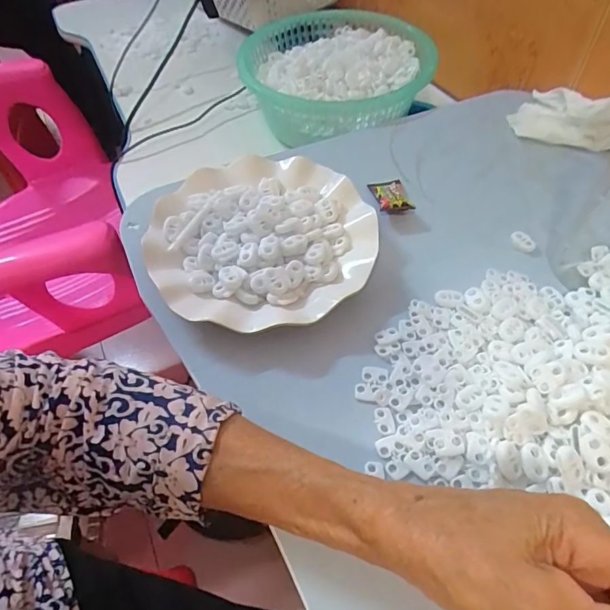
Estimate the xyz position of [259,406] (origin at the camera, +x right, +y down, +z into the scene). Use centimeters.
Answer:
(-3.1, 6.8, 30.6)

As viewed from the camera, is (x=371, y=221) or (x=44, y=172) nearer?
(x=371, y=221)

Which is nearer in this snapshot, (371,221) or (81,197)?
(371,221)

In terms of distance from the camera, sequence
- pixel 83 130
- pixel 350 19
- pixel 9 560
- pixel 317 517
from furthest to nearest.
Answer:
pixel 83 130 > pixel 350 19 > pixel 9 560 > pixel 317 517

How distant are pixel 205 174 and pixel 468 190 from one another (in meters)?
0.25

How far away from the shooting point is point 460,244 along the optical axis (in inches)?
15.40

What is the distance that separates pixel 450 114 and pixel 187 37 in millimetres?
557

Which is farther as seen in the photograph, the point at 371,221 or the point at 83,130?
the point at 83,130

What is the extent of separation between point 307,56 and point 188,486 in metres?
0.55

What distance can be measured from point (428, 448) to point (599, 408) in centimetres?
10.9

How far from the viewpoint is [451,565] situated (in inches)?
7.12

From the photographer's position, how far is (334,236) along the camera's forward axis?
1.220 ft

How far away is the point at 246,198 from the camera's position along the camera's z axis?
1.268 feet

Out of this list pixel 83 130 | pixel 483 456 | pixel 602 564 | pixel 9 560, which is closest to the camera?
pixel 602 564

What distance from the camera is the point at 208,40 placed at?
87.7cm

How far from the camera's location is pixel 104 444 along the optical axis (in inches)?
9.89

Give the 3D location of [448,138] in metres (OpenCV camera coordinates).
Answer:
(0.147, -0.171, 0.466)

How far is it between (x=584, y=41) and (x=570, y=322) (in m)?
0.33

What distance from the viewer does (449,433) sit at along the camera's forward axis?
0.928 ft

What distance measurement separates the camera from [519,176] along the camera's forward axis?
1.440ft

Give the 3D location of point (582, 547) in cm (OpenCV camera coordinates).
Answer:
(11.1, 9.7, 18.1)

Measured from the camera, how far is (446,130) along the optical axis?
47.6cm

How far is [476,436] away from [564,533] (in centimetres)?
10.0
